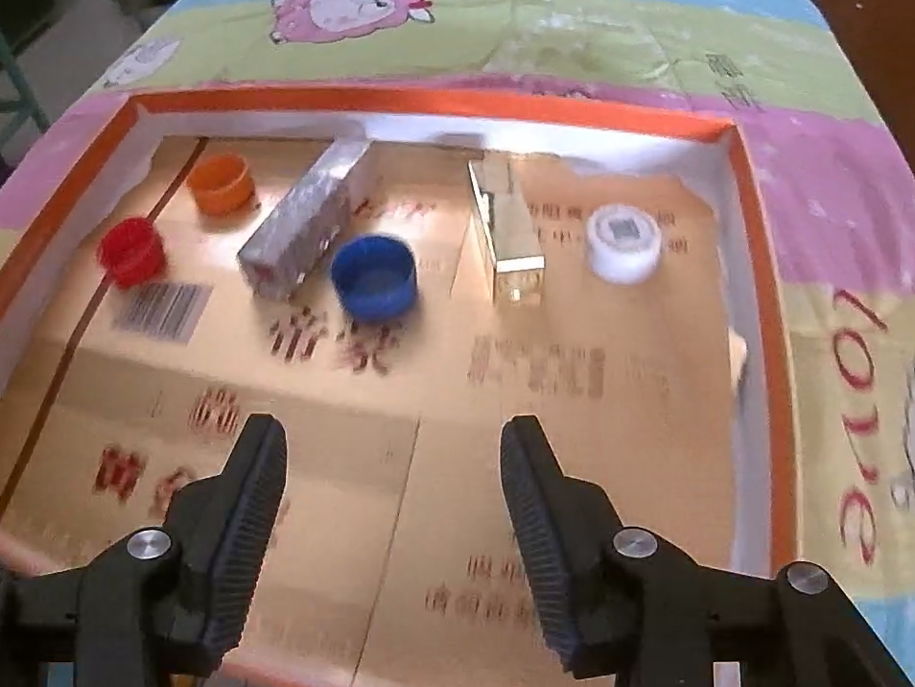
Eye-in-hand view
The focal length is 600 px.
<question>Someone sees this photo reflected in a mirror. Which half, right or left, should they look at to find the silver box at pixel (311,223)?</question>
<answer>Right</answer>
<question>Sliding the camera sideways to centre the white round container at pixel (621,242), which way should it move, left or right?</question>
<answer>Right</answer>
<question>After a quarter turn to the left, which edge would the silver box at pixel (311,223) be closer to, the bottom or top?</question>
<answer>Bottom</answer>
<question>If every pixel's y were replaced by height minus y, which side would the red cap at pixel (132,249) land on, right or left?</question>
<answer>Left</answer>
